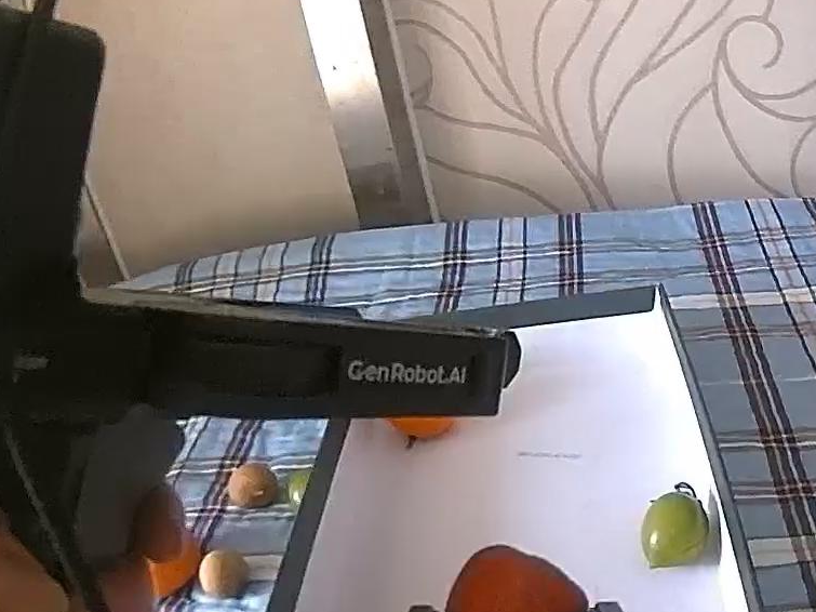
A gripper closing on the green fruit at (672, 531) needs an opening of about 29 millimetres.
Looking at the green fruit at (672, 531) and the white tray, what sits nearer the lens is the green fruit.
